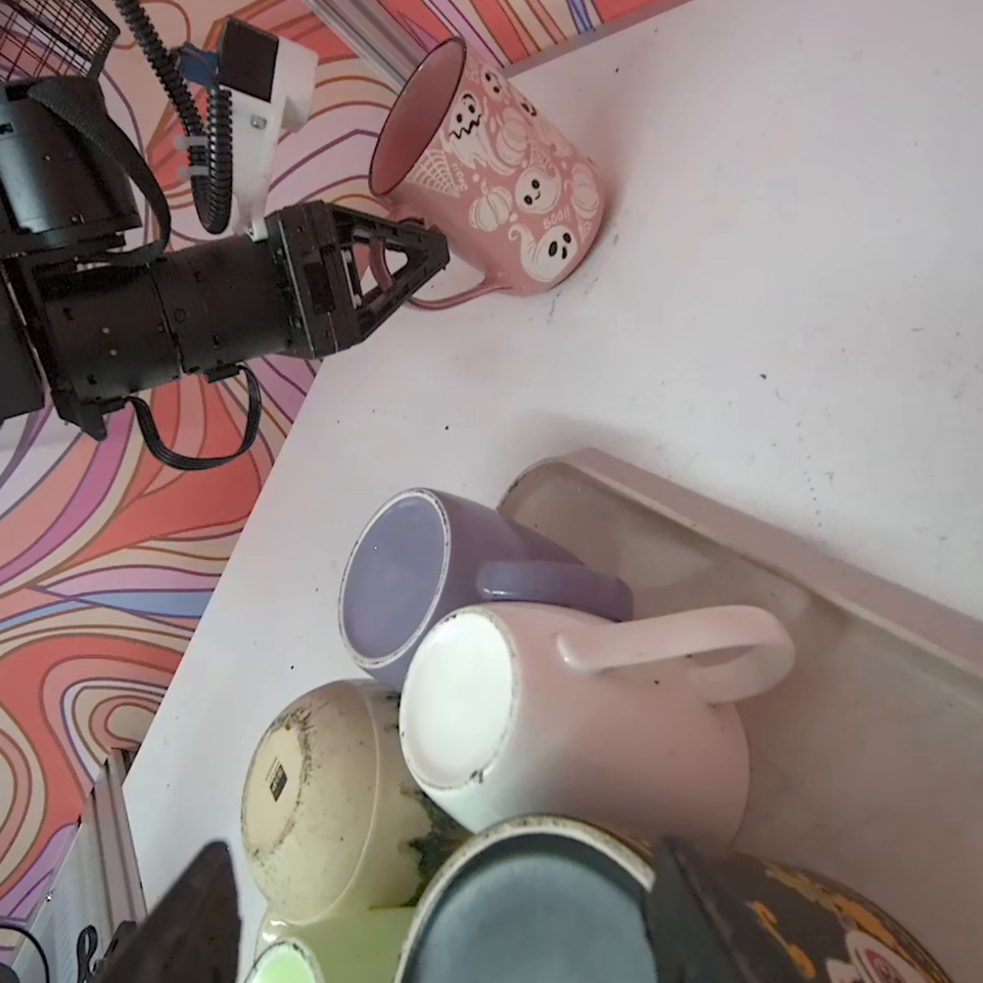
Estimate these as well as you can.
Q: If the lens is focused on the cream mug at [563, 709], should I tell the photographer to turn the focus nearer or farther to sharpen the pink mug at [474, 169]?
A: farther
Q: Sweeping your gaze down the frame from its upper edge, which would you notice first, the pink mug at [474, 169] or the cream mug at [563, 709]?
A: the pink mug
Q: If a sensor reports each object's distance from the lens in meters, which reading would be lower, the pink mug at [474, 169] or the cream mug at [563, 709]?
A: the cream mug
